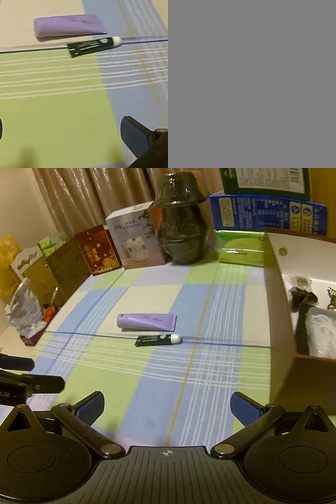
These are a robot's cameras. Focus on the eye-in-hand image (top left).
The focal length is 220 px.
- Distance from the purple tube at (70, 26) to the dark green tube at (93, 46)?
- Close to 4.5 centimetres.
- Which is closer: the spot at (141, 34), the spot at (141, 104)?
- It looks like the spot at (141, 104) is nearer.
- Let me check the distance from the spot at (87, 72) to the spot at (141, 34).
- They're about 12.4 centimetres apart.
- Tell me which of the spot at (146, 41) and the spot at (75, 85) sits nearer to the lens.
- The spot at (75, 85) is closer.
